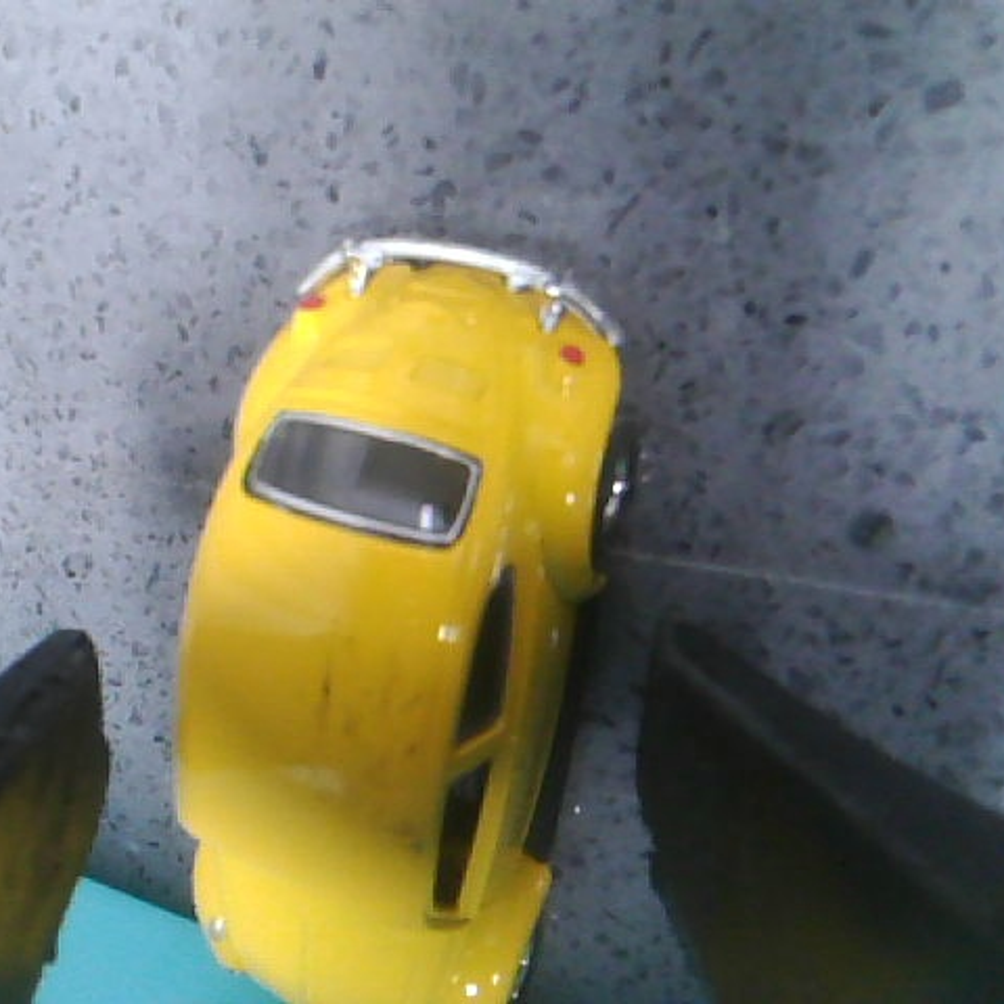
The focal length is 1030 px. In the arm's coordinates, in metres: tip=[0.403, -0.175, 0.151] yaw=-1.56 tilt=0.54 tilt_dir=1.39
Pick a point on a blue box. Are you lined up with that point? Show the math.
Blue box: pixel (120, 952)
Going straight down, the gripper lands at: (357, 753)
Gap right in the picture: about -0.049 m
Gap up in the picture: about -0.057 m
Picture right, in the arm's axes = (cos(yaw), sin(yaw)) = (cos(-1.56), sin(-1.56)) = (0.011, -1.000)
Picture up, in the arm's axes = (-sin(yaw), cos(yaw)) = (1.000, 0.011)
Move = gap right * picture right + gap up * picture up = -0.049 * (0.011, -1.000) + (-0.057) * (1.000, 0.011) = (-0.058, 0.048) m
New position = tip + move = (0.403, -0.175) + (-0.058, 0.048) = (0.345, -0.127) m
Distance to move = sqrt((-0.058)^2 + 0.048^2) = 0.075 m
Lined up (within 0.02 m)? 0.075 >= 0.02, so no
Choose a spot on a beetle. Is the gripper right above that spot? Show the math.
Beetle: pixel (360, 630)
Going straight down, the gripper lands at: (357, 753)
Gap right in the picture: about 0.003 m
Gap up in the picture: about 0.018 m
Picture right, in the arm's axes = (cos(yaw), sin(yaw)) = (cos(-1.56), sin(-1.56)) = (0.011, -1.000)
Picture up, in the arm's axes = (-sin(yaw), cos(yaw)) = (1.000, 0.011)
Move = gap right * picture right + gap up * picture up = 0.003 * (0.011, -1.000) + 0.018 * (1.000, 0.011) = (0.018, -0.003) m
New position = tip + move = (0.403, -0.175) + (0.018, -0.003) = (0.421, -0.178) m
Distance to move = sqrt(0.018^2 + (-0.003)^2) = 0.018 m
Lined up (within 0.02 m)? 0.018 < 0.02, so yes
